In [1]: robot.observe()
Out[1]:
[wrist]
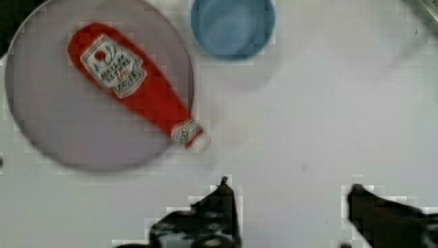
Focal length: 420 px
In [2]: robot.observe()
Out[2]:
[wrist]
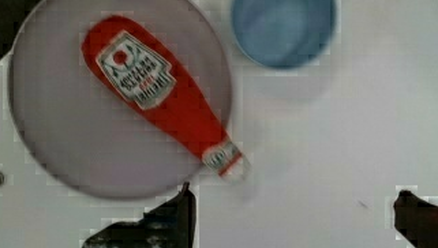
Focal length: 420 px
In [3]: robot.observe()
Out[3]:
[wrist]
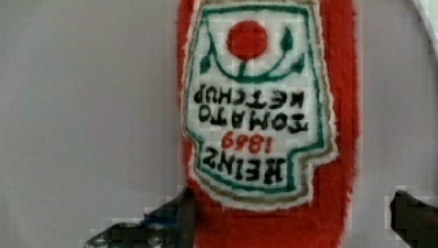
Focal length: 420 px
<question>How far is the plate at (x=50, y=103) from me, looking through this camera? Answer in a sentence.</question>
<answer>The plate at (x=50, y=103) sits about 7.2 inches away.</answer>
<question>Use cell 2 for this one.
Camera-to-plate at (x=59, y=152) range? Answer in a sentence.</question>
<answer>Its depth is about 16.8 inches.</answer>
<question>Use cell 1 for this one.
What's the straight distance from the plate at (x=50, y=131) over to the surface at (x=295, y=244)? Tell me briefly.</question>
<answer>Around 14.0 inches.</answer>
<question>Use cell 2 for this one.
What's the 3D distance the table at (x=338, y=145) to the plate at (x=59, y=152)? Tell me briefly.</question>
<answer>Straight line: 11.6 inches.</answer>
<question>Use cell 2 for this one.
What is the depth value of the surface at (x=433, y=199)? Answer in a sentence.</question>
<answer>That's 18.1 inches.</answer>
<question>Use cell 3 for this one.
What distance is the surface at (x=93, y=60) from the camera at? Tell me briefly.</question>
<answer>Estimated at 7.1 inches.</answer>
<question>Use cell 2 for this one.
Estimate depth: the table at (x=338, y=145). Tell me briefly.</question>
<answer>18.1 inches, roughly.</answer>
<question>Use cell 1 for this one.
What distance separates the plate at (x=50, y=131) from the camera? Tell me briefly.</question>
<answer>Around 21.6 inches.</answer>
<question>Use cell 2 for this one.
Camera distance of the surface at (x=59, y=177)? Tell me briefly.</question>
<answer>Somewhere near 16.7 inches.</answer>
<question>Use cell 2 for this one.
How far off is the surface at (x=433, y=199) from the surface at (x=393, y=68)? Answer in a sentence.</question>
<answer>It comes to 5.8 inches.</answer>
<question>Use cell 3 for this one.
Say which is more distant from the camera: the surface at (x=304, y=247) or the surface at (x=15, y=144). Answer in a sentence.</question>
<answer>That's the surface at (x=15, y=144).</answer>
